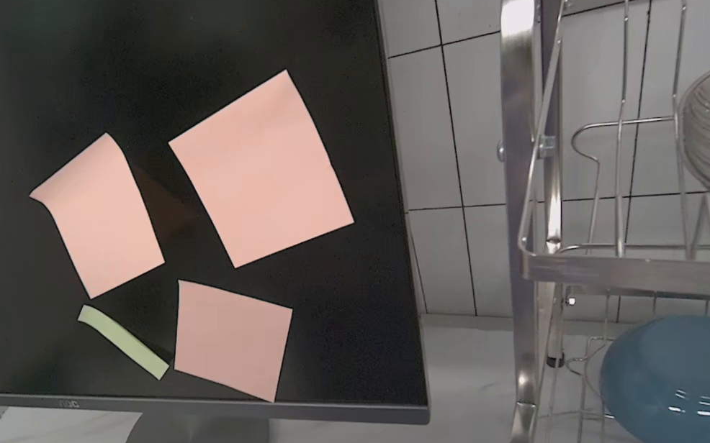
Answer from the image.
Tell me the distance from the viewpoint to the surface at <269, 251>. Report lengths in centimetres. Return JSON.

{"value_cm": 28.3}

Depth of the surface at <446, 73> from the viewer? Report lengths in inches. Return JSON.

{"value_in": 18.7}

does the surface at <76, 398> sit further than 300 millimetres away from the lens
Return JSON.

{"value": true}

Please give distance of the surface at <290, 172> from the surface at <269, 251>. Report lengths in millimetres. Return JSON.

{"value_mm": 50}

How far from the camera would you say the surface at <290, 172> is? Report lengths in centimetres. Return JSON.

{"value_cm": 26.0}

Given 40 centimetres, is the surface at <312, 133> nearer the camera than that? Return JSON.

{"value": true}

